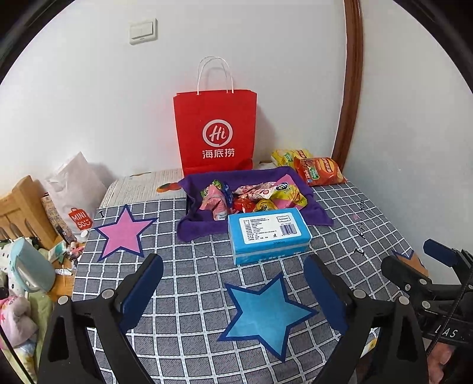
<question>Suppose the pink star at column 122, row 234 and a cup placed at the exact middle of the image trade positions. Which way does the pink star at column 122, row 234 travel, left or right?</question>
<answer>right</answer>
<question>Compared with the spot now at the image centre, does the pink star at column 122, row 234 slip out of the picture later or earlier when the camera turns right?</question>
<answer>earlier</answer>
